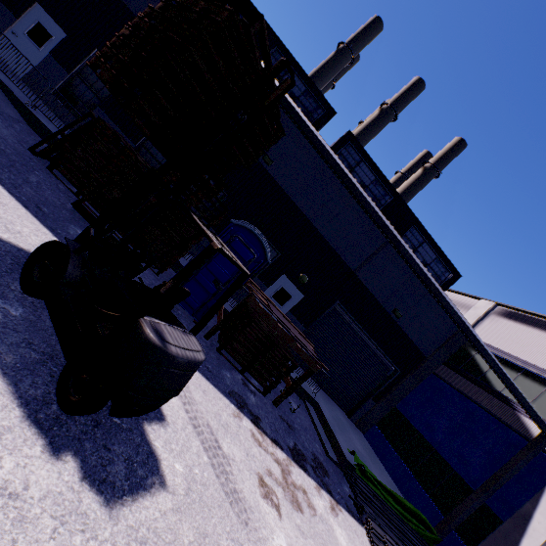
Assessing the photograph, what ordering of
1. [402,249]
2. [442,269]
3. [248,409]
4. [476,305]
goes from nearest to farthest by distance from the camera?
1. [248,409]
2. [402,249]
3. [476,305]
4. [442,269]

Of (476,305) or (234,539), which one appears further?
(476,305)

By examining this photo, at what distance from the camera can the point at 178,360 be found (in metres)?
3.21

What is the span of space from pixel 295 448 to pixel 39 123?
12.1 meters

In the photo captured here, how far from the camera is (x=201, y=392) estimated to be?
577 centimetres

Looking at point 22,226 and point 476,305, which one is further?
point 476,305

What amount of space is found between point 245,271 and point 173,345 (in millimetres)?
1210

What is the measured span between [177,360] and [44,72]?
14754mm

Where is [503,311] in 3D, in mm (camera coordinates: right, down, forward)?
(11733, 1973, 16272)

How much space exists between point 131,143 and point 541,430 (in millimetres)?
17937

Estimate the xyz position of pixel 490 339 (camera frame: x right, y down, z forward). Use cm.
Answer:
(1059, 322, 1553)

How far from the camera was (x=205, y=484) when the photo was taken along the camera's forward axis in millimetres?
3994

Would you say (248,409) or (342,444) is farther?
(342,444)

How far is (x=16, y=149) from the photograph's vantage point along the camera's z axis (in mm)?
7268

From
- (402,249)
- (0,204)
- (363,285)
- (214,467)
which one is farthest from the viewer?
(363,285)

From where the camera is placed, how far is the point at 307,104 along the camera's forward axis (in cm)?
1660

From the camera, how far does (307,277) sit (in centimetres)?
1466

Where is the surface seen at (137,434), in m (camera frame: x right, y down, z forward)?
(-1.60, 1.91, 3.65)

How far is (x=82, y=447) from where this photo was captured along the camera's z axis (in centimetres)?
294

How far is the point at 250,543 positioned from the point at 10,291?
4.27m

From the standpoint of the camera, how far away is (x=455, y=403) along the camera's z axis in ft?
46.5

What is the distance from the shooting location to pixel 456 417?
13658mm

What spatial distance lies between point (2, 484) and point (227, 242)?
665cm
